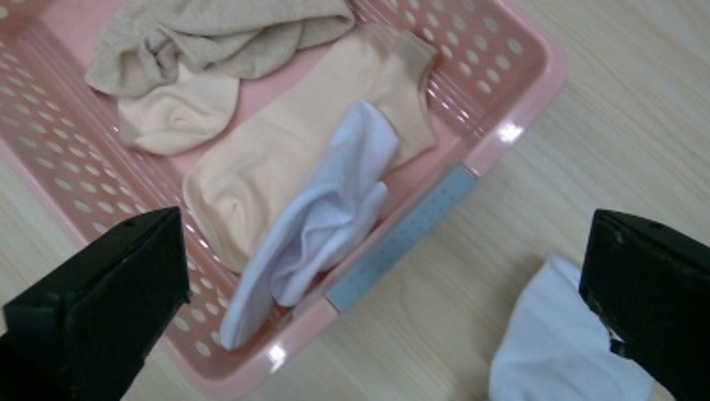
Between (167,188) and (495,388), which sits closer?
(495,388)

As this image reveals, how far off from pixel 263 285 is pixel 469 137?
5.30 inches

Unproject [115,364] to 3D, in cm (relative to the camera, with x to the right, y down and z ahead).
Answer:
(-3.9, 2.6, 6.5)

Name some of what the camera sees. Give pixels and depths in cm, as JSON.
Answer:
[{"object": "peach sock", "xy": [280, 158], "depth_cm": 25.5}]

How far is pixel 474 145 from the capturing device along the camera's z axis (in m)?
0.18

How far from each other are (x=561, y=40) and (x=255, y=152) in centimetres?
20.5

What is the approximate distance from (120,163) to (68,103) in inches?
2.27

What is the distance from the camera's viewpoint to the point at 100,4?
0.27 metres

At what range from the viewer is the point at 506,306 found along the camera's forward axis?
24.6 centimetres

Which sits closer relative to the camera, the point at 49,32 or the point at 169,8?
the point at 169,8

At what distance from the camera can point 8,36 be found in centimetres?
26.9

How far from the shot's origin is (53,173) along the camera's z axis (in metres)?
0.19

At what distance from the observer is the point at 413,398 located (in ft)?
0.80

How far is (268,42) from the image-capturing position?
251 millimetres

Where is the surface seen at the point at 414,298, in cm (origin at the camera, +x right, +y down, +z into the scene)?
(3.6, 6.0, 24.9)

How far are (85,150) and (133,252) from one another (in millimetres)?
211

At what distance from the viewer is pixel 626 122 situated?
0.25 meters

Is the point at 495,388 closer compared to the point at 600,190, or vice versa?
the point at 495,388
